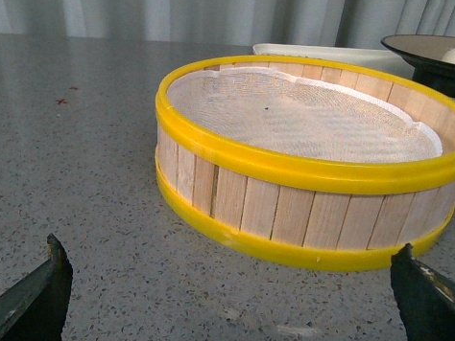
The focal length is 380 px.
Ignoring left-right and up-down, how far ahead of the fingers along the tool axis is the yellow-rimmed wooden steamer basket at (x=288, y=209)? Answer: Approximately 84 millimetres
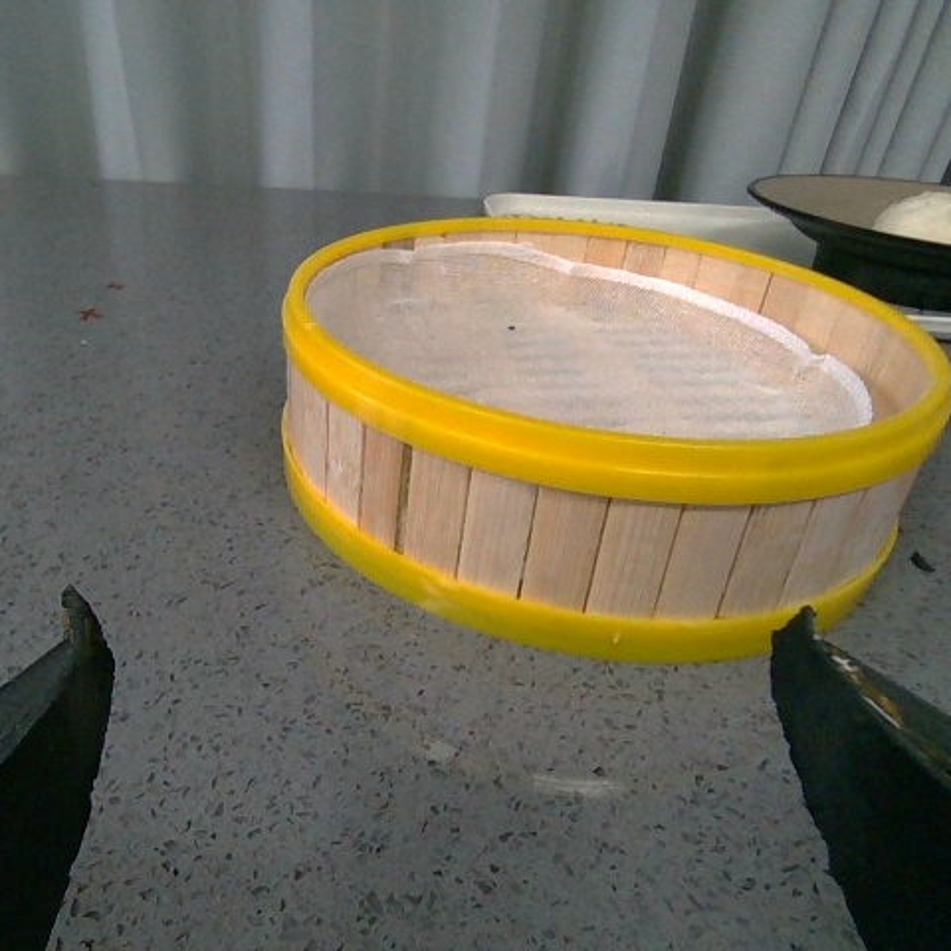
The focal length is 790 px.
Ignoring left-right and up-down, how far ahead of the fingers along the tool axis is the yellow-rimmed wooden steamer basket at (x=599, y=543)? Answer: Approximately 83 millimetres
